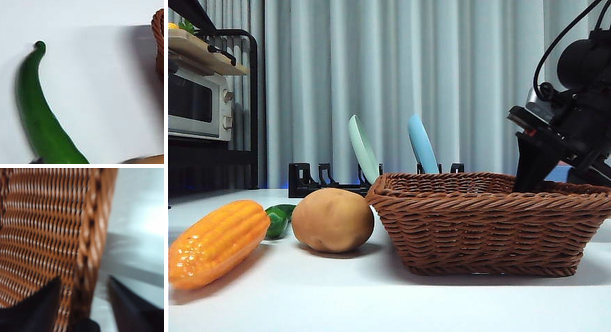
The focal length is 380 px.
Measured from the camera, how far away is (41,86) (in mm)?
378

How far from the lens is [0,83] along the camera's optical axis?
366mm

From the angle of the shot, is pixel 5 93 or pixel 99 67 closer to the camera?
pixel 5 93

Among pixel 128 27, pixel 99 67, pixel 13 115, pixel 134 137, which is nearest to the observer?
pixel 13 115

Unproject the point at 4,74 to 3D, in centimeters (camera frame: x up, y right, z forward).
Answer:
(0.6, -7.3, 37.2)

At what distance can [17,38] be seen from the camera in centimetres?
40.0

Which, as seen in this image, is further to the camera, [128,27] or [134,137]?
[128,27]

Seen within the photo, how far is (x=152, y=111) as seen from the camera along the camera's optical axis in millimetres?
411

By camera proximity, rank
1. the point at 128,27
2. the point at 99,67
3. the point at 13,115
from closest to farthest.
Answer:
the point at 13,115 < the point at 99,67 < the point at 128,27

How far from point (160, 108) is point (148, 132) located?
0.119 feet

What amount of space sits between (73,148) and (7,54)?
0.13 m

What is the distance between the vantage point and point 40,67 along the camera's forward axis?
0.39 meters

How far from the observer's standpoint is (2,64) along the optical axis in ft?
1.24

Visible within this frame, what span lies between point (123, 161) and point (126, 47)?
14.6cm

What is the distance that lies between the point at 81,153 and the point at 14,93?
9.0cm

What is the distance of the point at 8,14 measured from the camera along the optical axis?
1.353 ft

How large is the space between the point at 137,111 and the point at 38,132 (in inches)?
5.00

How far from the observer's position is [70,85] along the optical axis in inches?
15.38

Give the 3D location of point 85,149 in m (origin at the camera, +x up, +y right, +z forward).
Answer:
(-0.064, 0.003, 0.358)

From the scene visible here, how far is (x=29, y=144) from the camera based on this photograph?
0.34 meters

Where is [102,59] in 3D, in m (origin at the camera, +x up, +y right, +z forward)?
(0.026, 0.023, 0.425)

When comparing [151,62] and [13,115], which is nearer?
[13,115]

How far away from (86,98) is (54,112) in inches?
1.56
